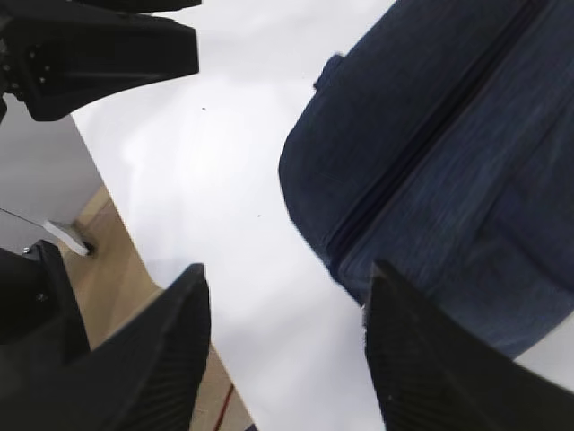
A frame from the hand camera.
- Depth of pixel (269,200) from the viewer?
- Approximately 0.428 meters
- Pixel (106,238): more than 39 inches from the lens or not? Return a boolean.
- True
